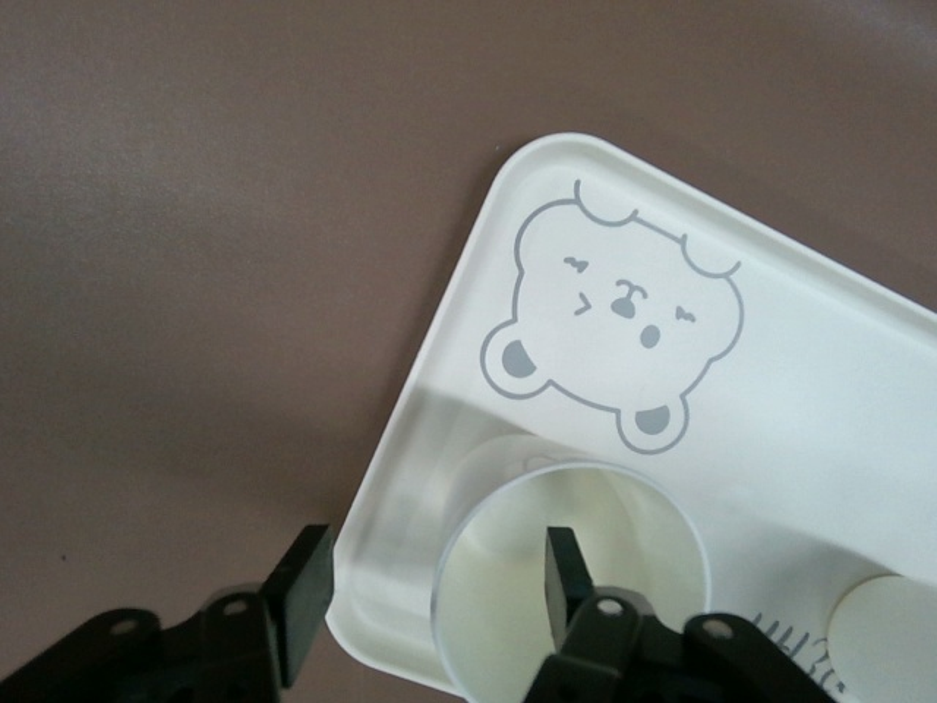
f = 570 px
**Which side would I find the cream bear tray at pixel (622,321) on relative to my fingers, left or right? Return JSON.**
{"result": "right"}

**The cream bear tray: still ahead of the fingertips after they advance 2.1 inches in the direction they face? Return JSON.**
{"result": true}

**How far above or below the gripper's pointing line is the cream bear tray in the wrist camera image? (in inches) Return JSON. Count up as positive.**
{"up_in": 2.8}

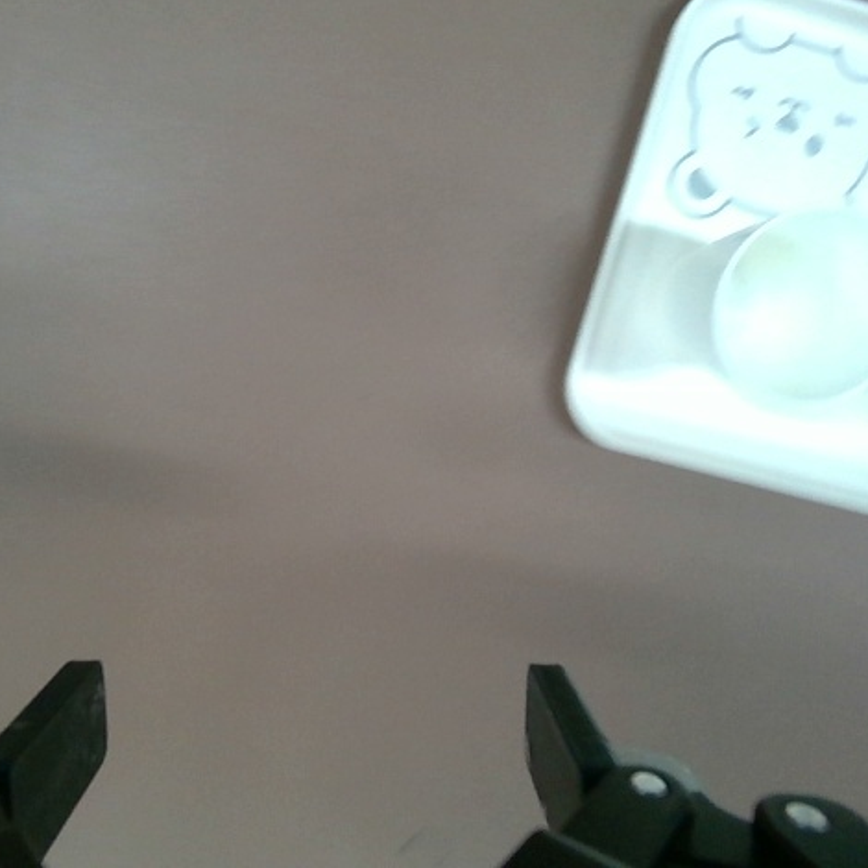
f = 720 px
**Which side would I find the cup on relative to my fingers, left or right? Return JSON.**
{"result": "right"}

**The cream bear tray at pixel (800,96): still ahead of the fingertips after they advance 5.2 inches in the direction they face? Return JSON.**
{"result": true}

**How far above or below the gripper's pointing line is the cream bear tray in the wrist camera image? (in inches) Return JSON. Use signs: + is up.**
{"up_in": 8.0}

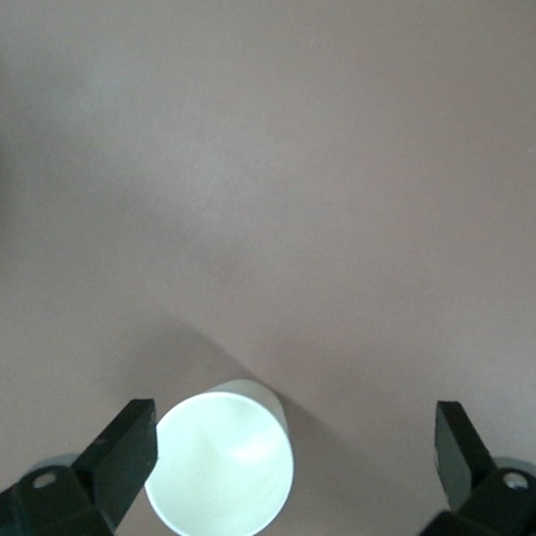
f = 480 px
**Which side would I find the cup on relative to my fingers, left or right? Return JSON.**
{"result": "left"}

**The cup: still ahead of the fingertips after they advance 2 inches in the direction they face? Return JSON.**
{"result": true}

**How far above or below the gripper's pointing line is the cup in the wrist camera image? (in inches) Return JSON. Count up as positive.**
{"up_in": -3.0}

